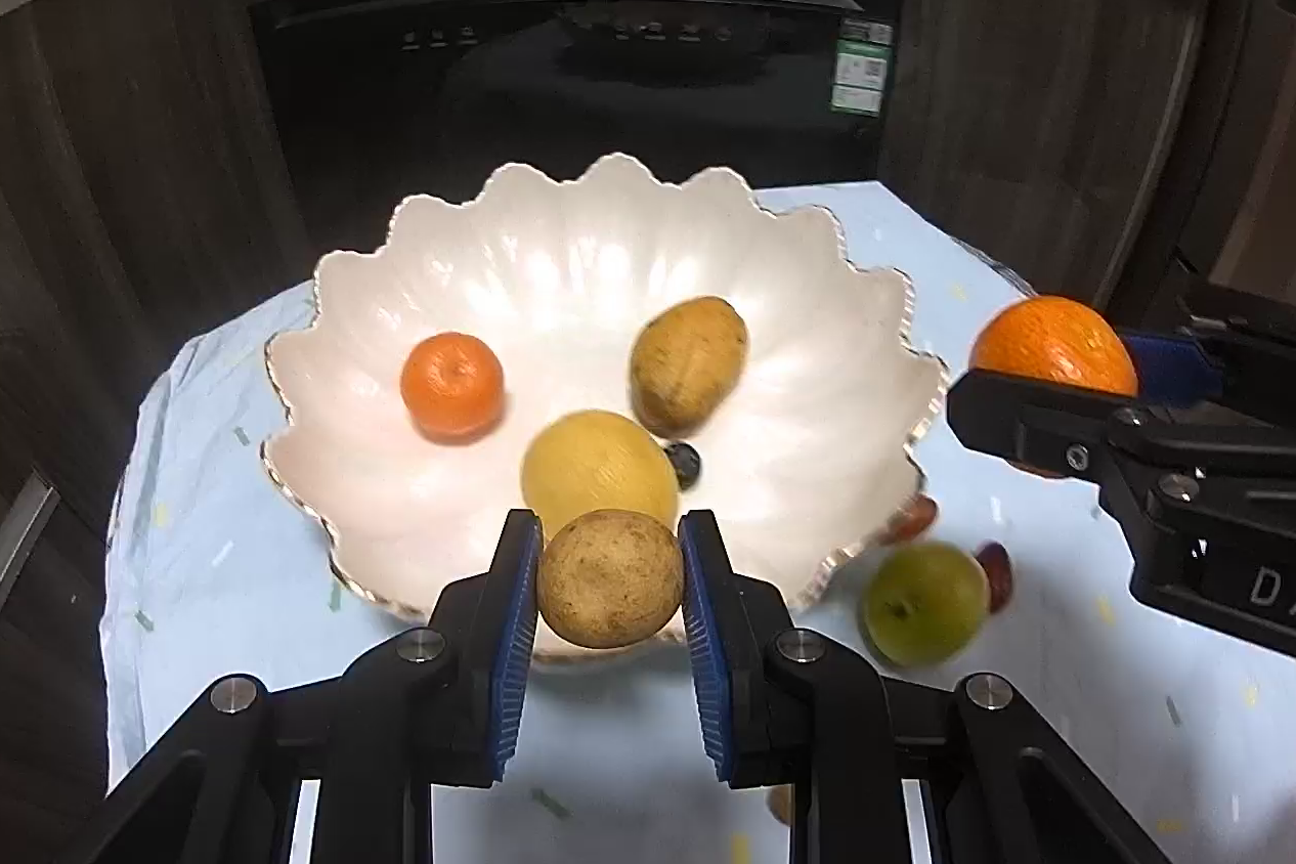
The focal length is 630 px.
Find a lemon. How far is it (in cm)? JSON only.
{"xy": [591, 460], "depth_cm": 21.3}
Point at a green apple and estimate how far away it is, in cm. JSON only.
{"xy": [925, 603], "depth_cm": 18.7}
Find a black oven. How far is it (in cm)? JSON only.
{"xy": [687, 35], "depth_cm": 46.2}
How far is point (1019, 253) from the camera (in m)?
0.545
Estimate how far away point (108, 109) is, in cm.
36.4
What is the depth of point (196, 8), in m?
0.436
